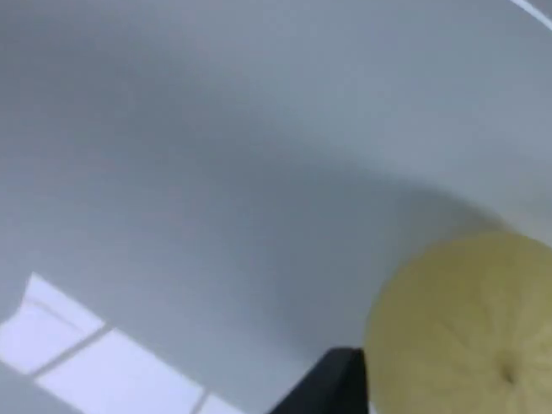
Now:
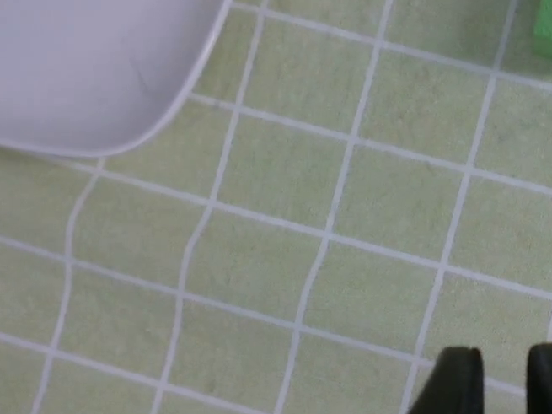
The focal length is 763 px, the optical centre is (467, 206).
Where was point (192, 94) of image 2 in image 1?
out of view
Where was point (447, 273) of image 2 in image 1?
out of view
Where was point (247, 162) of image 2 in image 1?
out of view
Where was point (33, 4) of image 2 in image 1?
out of view
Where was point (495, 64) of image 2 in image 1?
out of view
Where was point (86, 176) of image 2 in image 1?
out of view
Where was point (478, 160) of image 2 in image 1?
out of view
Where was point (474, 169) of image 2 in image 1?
out of view
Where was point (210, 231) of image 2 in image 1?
out of view
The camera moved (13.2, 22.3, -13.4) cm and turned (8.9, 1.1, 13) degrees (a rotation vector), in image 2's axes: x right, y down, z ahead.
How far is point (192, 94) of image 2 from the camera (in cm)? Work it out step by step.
In image 1: out of view, so can't triangulate
Depth by eye ≈ 31.8 cm
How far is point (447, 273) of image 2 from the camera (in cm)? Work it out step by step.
In image 1: out of view, so can't triangulate
Depth by eye ≈ 30.9 cm
